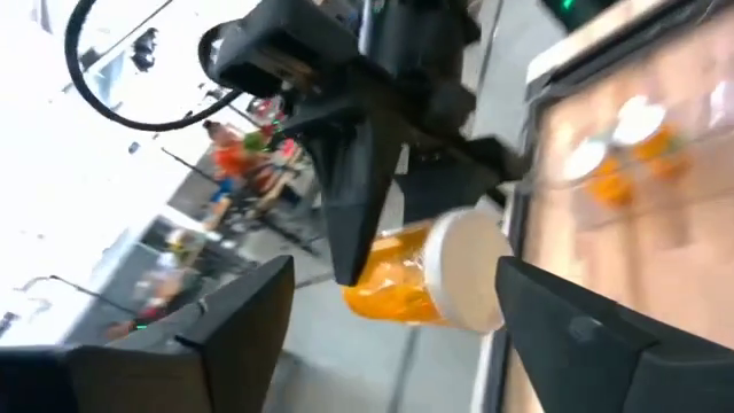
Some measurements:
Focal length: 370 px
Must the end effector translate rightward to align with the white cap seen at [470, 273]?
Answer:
Yes
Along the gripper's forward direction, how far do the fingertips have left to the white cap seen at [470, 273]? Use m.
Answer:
About 0.023 m
